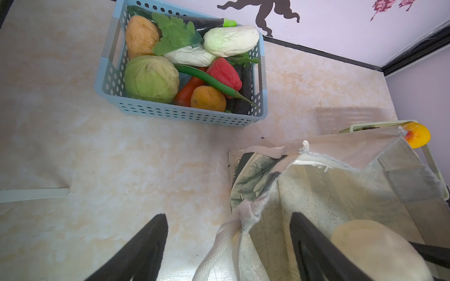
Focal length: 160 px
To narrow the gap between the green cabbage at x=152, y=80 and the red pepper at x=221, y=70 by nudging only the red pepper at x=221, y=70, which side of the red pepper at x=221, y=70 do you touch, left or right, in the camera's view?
right
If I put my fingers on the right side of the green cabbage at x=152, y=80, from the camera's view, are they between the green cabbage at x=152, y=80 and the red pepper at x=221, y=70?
yes
